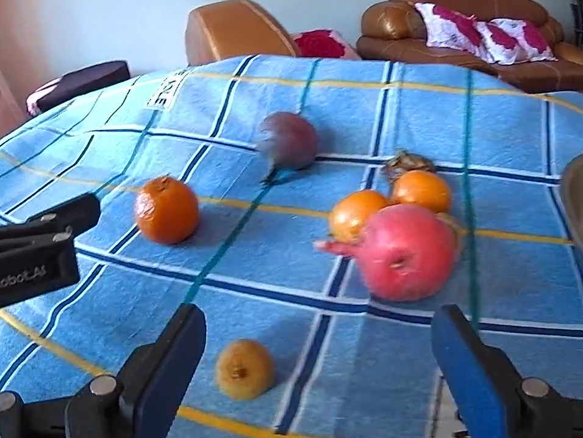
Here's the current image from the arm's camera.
Operator: If you rescaled a life-size picture of the brownish-yellow fruit located at (246, 367) to the real size of the dark wrinkled fruit located at (286, 138), would it get bigger?
Robot: Yes
Operator: If a slot were cut just big enough for the dark wrinkled fruit located at (286, 138) to pass through lying flat, could the brownish-yellow fruit located at (246, 367) also pass through it?
Robot: Yes
